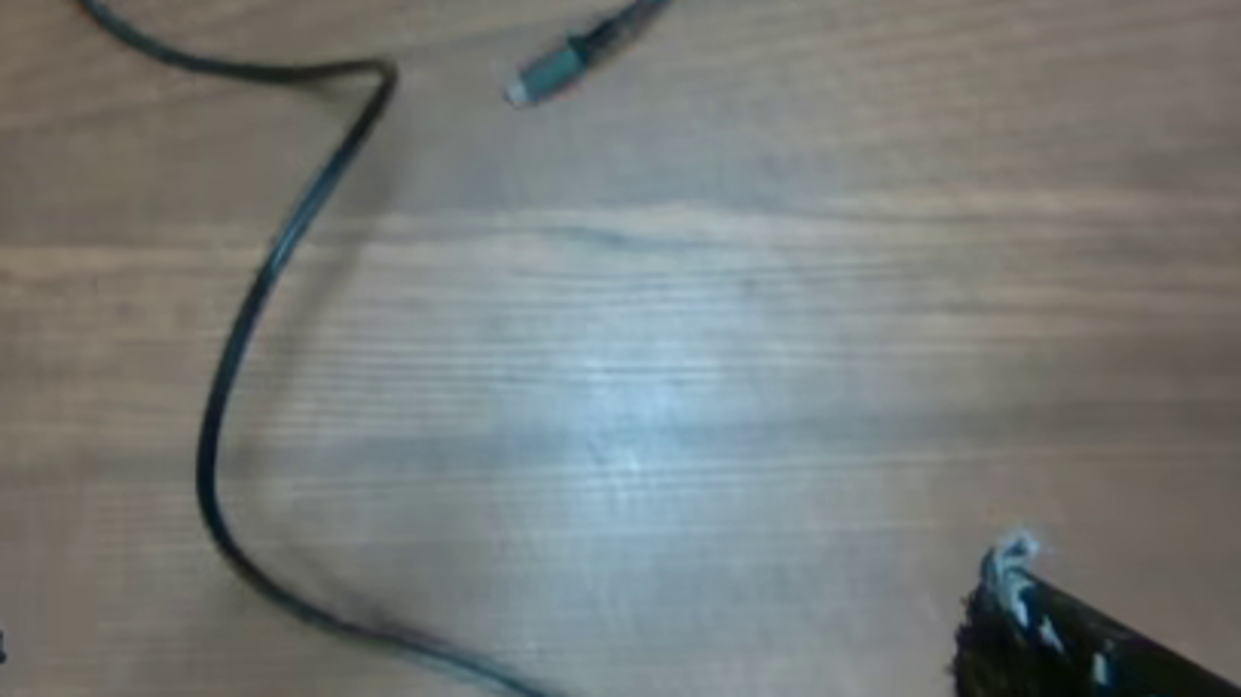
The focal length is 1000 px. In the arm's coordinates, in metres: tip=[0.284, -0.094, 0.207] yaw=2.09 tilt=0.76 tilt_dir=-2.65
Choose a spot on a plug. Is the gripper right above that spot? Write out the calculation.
Plug: pixel (536, 84)
Where the gripper would land: (467, 587)
Gap right in the image: about 0.022 m
Gap up in the image: about 0.165 m
Image right, in the arm's axes = (cos(yaw), sin(yaw)) = (cos(2.09), sin(2.09)) = (-0.496, 0.868)
Image up, in the arm's axes = (-sin(yaw), cos(yaw)) = (-0.868, -0.496)
Move = gap right * image right + gap up * image up = 0.022 * (-0.496, 0.868) + 0.165 * (-0.868, -0.496) = (-0.154, -0.063) m
New position = tip + move = (0.284, -0.094) + (-0.154, -0.063) = (0.130, -0.157) m
Distance to move = sqrt((-0.154)^2 + (-0.063)^2) = 0.166 m
Lined up (within 0.02 m)? 0.166 >= 0.02, so no
